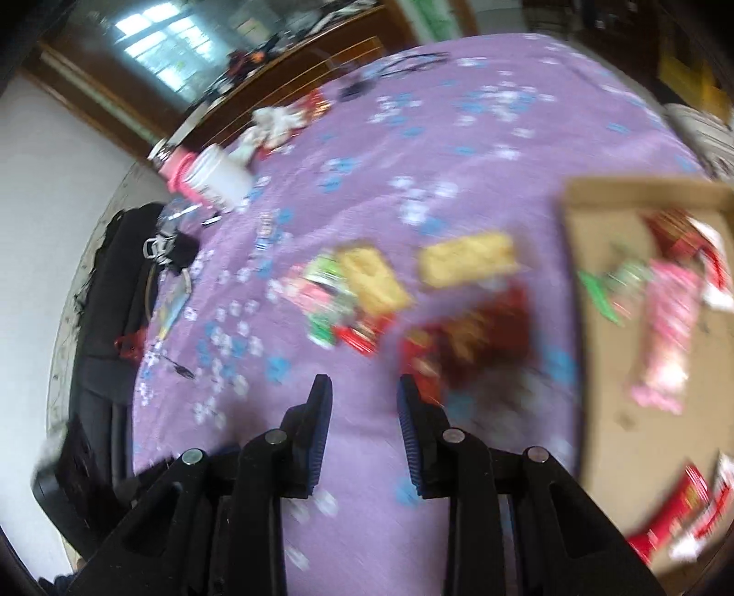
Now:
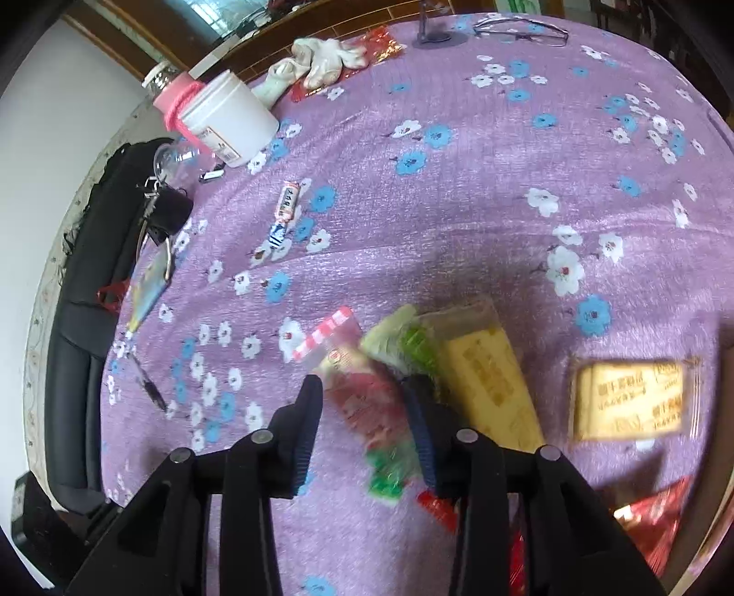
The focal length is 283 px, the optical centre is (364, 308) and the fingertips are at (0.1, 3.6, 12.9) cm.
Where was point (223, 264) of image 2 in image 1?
[229, 271]
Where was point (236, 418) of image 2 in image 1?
[245, 353]
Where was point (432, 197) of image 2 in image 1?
[342, 199]
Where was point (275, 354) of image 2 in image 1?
[267, 302]
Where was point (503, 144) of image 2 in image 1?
[384, 156]
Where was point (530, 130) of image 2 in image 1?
[402, 141]
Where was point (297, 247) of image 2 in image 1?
[274, 245]
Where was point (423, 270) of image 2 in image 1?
[336, 235]
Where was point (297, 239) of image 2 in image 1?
[273, 241]
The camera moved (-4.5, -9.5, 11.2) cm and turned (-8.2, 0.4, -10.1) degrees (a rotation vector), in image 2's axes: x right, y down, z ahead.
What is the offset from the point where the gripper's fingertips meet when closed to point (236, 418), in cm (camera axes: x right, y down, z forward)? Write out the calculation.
In image 1: (245, 353)
Lens distortion: too large to triangulate
Estimated depth: about 17.6 cm
Right of the camera: about -9.2 cm
Down from the camera: about 7.9 cm
From the fingertips = (right, down, depth) - fingertips = (-9.2, 7.9, 17.6) - (0.1, 3.6, 12.9) = (-9.3, 4.3, 4.7) cm
Between the fingers? no
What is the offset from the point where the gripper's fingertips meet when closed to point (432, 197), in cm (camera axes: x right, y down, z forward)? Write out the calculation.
In image 1: (342, 199)
Lens distortion: too large to triangulate
Estimated depth: about 16.5 cm
Right of the camera: about 4.3 cm
Down from the camera: about -7.0 cm
From the fingertips = (right, down, depth) - fingertips = (4.3, -7.0, 16.5) - (0.1, 3.6, 12.9) = (4.2, -10.6, 3.6) cm
Between the fingers? no
